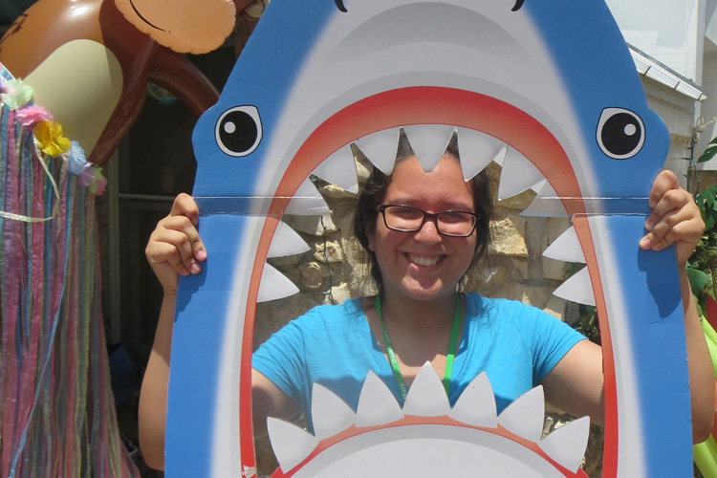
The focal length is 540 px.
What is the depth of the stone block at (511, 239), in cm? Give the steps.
Endpoints: (510, 215), (510, 256)
Actual span ≈ 6.3 cm
Span in the image = 256 - 215 = 41 px
Depth = focal length × actual span / span in the image = 540 × 6.3 / 41 = 83.0 cm
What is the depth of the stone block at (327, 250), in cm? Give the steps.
Endpoints: (313, 254), (342, 254)
Actual span ≈ 4.7 cm
Span in the image = 342 - 313 = 29 px
Depth = focal length × actual span / span in the image = 540 × 4.7 / 29 = 87.5 cm
